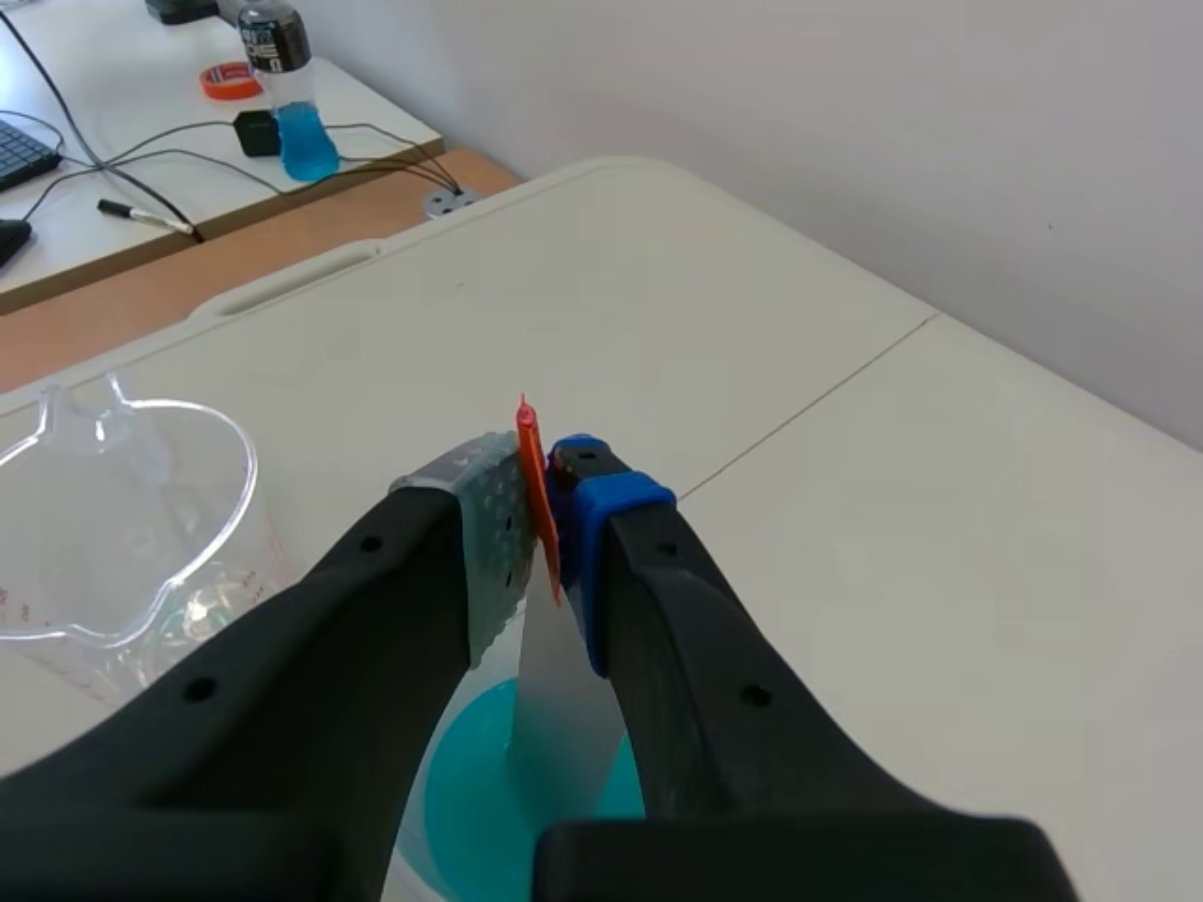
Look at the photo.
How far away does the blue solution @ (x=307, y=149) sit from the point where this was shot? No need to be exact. 91 centimeters
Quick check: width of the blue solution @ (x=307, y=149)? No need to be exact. 6 centimeters
